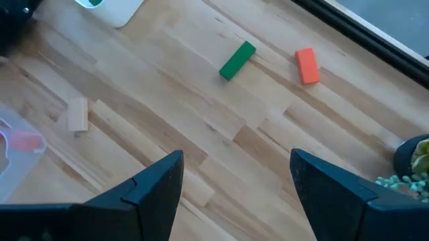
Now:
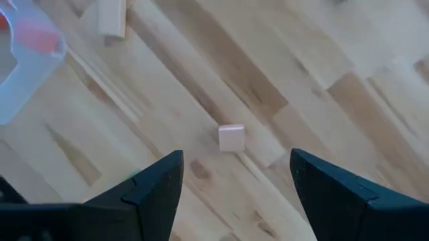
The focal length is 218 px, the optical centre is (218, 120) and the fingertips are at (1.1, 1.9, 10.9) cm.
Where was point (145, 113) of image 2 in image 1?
[107, 181]
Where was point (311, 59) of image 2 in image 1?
[217, 122]
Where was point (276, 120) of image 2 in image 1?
[201, 168]
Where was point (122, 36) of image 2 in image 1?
[86, 129]
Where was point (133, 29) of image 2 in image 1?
[93, 124]
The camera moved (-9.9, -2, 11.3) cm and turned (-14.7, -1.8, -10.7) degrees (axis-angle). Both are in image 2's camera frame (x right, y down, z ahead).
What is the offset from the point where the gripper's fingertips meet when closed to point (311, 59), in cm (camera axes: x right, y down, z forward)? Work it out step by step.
Same point in image 1: (217, 122)
Lens distortion: small
Corrected for the turn = (217, 122) rotated by (14.7, 1.8, 10.7) degrees = (229, 66)
Parallax in x = 229 - 311 = -82 px
Pixels from centre = 229 - 218 = 11 px
Depth = (focal length · move right - pixels from centre · move ahead) / parallax = (218 · (-9.9) - 11 · 11.3) / (-82) = (-2158.2 - 124.3) / (-82) = -2282.5 / (-82) = 27.8 cm
Right of the camera = (x - centre x) · depth / focal length = (311 - 218) · 27.8 / 218 = 11.9 cm
Down from the camera = (y - centre y) · depth / focal length = (59 - 120) · 27.8 / 218 = -7.8 cm
Offset = (right, down, depth) - fingertips = (11.9, -7.8, 27.8) - (1.1, 1.9, 10.9) = (10.8, -9.7, 16.9) cm
Would the fingertips close on that exact spot? no
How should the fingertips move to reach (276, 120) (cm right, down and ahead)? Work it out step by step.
Same point in image 1: (201, 168)
Lens distortion: small
Corrected for the turn = (201, 168) rotated by (14.7, 1.8, 10.7) degrees = (205, 108)
Parallax in x = 205 - 276 = -71 px
Pixels from centre = 205 - 218 = -13 px
Depth = (focal length · move right - pixels from centre · move ahead) / parallax = (218 · (-9.9) - (-13) · 11.3) / (-71) = (-2158.2 - (-146.9)) / (-71) = -2011.3 / (-71) = 28.3 cm
Right of the camera = (x - centre x) · depth / focal length = (276 - 218) · 28.3 / 218 = 7.5 cm
Down from the camera = (y - centre y) · depth / focal length = (120 - 120) · 28.3 / 218 = 0.0 cm
Offset = (right, down, depth) - fingertips = (7.5, 0.0, 28.3) - (1.1, 1.9, 10.9) = (6.4, -1.9, 17.4) cm
Would the fingertips close on that exact spot? no
